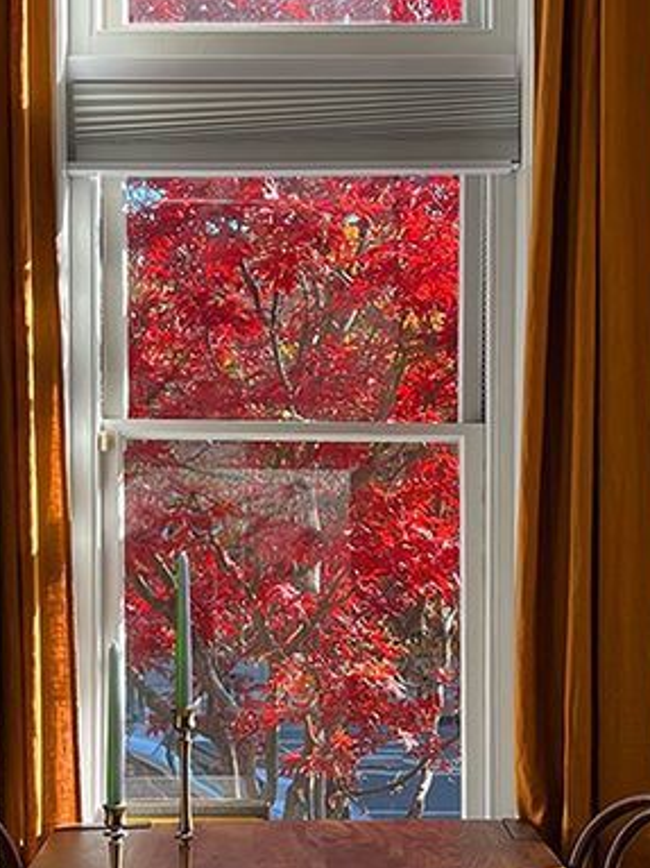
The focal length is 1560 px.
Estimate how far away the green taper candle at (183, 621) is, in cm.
183.1
